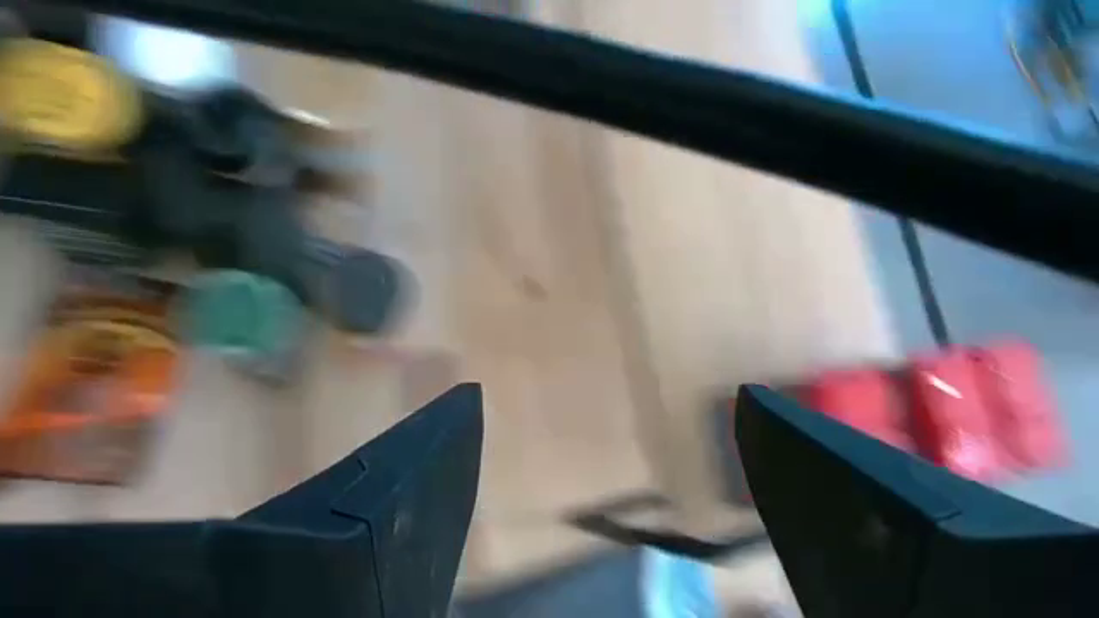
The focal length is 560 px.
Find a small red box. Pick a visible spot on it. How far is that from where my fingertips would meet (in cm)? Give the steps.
Where the fingertips would meet: at (613, 406), depth ≈ 10.9 cm
Small red box: at (1013, 385), depth ≈ 28.6 cm
Forward = object depth - fingertip depth = 28.6 - 10.9 = 17.7 cm
Right of the fingertips ≈ 22.5 cm
Down from the fingertips ≈ 2.0 cm
Distance = √(forward² + right² + down²) = √(17.7² + 22.5² + 2.0²) = 28.7 cm
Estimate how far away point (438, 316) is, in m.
0.417
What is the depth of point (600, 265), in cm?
47.8
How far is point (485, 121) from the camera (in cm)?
47.0
